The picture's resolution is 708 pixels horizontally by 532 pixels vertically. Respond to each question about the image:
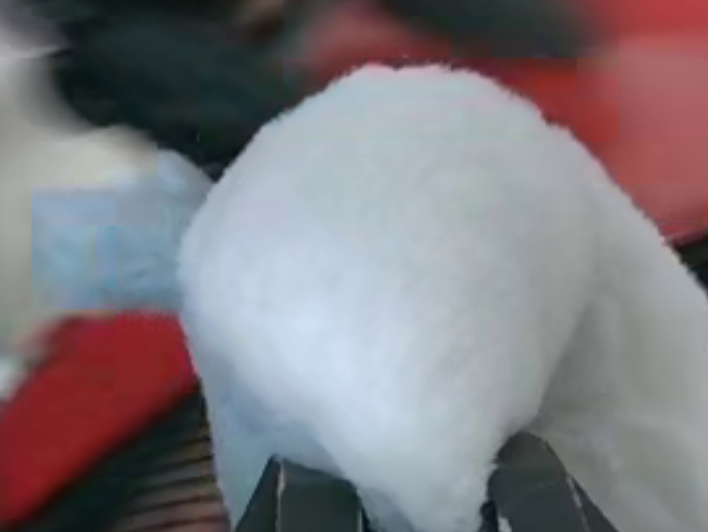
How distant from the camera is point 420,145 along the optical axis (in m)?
0.094

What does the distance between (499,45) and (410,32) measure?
0.018 meters

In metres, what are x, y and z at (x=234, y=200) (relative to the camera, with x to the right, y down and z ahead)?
(-0.011, -0.006, 0.094)

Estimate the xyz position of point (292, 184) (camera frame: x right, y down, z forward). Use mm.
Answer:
(-6, -7, 92)

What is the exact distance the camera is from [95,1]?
19.6cm

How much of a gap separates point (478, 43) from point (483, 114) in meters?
0.120

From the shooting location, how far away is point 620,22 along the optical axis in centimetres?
23.1

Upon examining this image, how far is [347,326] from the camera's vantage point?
80mm

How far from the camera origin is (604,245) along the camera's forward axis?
4.03 inches

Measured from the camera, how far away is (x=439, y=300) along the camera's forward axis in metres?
0.081

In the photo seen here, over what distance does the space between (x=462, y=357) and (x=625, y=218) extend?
0.039 metres

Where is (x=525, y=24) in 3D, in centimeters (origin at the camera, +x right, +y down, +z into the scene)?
(3.4, -4.8, 21.7)

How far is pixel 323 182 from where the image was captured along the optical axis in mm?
91

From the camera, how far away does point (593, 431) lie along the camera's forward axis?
0.100 metres

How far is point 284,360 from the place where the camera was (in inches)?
3.19
